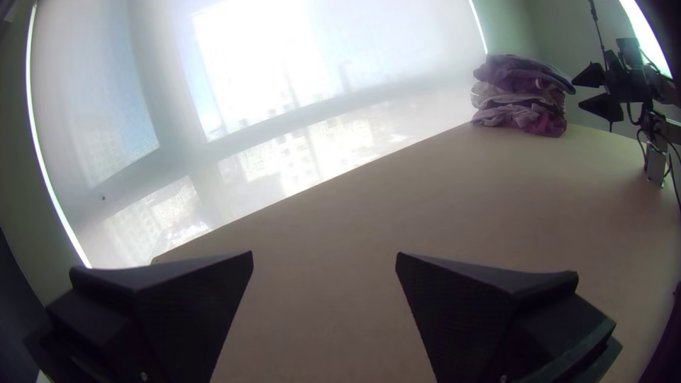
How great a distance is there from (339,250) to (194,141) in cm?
51.8

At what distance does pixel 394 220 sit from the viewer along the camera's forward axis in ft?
1.040

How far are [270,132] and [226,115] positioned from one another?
5.26 inches

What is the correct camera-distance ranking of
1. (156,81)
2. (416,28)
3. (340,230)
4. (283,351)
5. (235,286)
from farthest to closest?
(416,28) > (156,81) > (340,230) > (283,351) > (235,286)

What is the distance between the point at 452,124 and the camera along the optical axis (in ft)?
2.804

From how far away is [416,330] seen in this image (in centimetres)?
16.6

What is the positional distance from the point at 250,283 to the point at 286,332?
10.0cm

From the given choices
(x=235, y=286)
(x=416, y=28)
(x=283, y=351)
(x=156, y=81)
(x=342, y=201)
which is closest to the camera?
(x=235, y=286)

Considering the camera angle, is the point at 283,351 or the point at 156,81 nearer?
the point at 283,351

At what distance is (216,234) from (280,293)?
24.7cm

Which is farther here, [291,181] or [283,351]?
[291,181]

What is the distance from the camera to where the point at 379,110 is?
0.745 meters

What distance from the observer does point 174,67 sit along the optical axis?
1.671 ft

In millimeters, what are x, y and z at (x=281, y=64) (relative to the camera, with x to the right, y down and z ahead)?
(-115, -367, 609)

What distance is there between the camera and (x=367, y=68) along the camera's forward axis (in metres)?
0.694

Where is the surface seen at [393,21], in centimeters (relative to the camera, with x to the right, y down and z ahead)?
(24.6, -61.2, 67.4)

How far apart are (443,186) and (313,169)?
427 mm

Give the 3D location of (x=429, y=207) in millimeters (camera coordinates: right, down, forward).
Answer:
(148, 16, 318)

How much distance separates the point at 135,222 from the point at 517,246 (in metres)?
0.851

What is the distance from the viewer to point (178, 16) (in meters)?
0.462

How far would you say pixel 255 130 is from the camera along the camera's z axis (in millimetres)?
638

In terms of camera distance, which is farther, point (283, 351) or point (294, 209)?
point (294, 209)

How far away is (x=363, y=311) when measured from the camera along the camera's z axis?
203 millimetres
